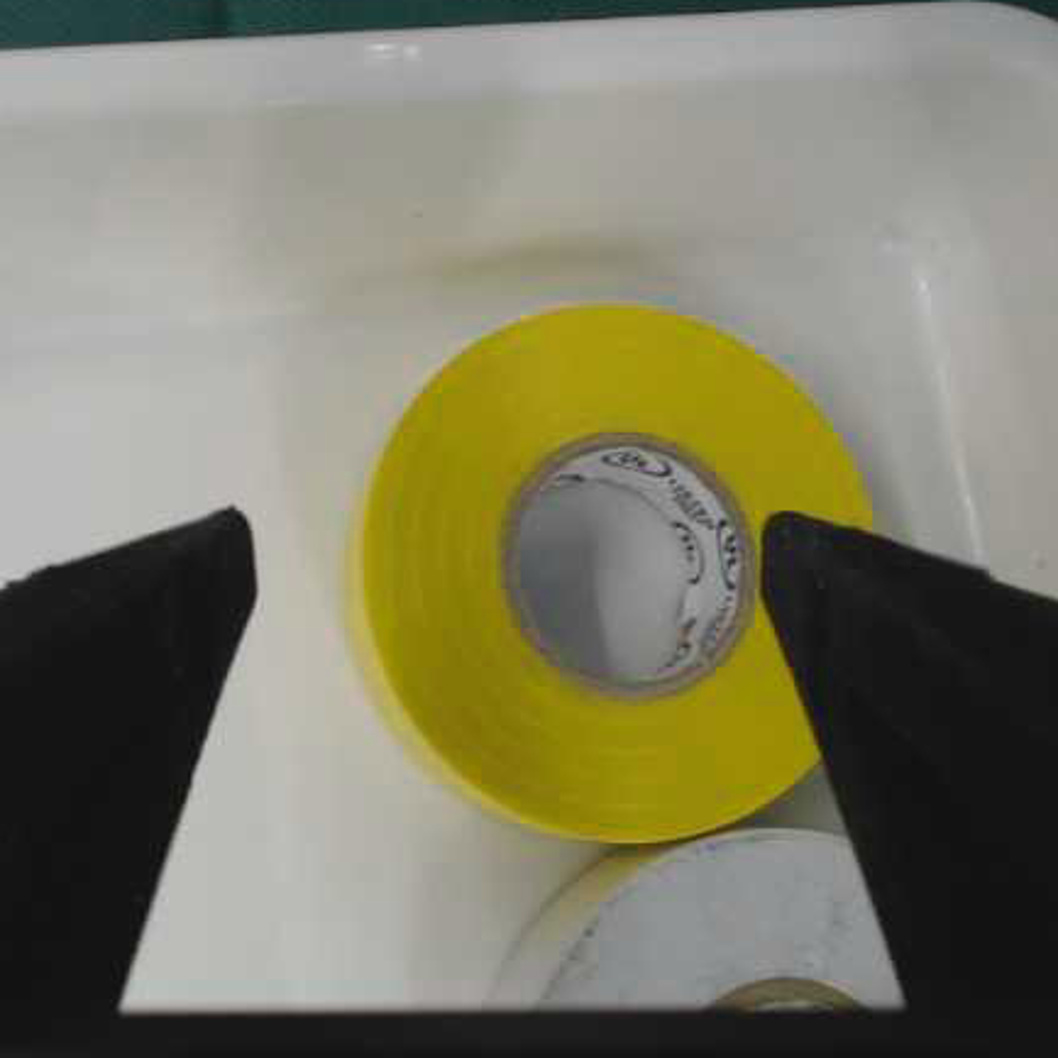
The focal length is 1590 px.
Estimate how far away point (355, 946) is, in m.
0.22
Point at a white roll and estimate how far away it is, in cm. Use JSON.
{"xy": [746, 917], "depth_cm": 20.9}
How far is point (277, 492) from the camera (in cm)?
22.8
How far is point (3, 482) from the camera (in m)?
0.22
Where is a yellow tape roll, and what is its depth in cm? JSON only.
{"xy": [648, 392], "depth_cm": 22.0}
